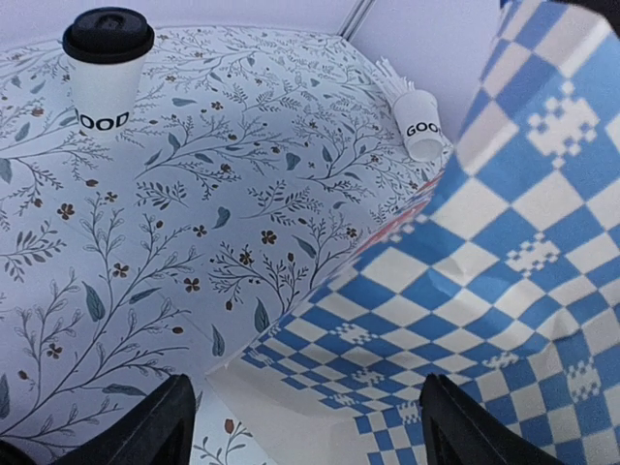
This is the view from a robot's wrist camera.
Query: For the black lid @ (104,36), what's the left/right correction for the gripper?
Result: left: 173 mm
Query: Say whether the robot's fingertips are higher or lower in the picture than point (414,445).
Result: higher
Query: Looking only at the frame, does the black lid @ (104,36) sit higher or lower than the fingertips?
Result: higher
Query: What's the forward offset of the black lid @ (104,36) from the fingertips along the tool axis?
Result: 197 mm
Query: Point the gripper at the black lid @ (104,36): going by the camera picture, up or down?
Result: up
